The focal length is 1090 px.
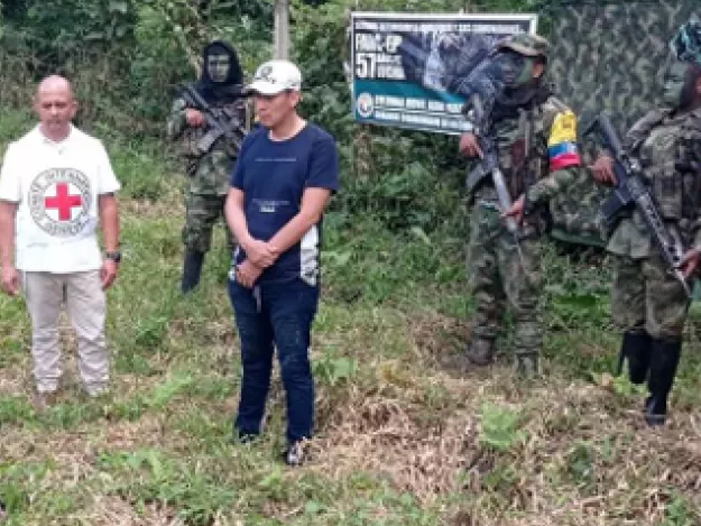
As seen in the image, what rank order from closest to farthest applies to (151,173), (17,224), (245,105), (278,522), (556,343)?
1. (278,522)
2. (17,224)
3. (556,343)
4. (245,105)
5. (151,173)

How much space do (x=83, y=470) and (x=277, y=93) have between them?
5.92 ft

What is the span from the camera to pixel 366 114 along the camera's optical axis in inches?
312

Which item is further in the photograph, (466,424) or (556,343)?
(556,343)

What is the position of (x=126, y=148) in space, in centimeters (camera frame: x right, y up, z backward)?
(-229, 118, -1103)

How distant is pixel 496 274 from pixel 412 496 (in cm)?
183

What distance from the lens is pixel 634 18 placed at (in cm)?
663

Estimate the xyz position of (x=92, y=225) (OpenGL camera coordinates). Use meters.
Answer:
(-1.23, 0.18, -5.14)

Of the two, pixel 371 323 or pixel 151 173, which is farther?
pixel 151 173

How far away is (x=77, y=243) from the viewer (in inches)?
201

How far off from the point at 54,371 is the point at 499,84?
2688mm

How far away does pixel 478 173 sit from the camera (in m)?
5.78

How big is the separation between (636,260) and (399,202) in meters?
2.92

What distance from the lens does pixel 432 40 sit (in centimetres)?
730

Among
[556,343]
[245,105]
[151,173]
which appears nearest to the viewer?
[556,343]

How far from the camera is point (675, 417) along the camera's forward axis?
202 inches

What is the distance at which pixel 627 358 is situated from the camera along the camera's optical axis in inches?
217

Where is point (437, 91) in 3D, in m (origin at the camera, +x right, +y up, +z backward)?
(0.55, 1.10, -7.28)

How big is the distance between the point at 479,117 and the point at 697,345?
1715mm

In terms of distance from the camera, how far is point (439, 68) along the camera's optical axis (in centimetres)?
725

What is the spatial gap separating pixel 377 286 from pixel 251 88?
9.19ft

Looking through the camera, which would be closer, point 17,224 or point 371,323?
point 17,224

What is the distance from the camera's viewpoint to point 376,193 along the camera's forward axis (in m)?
8.07
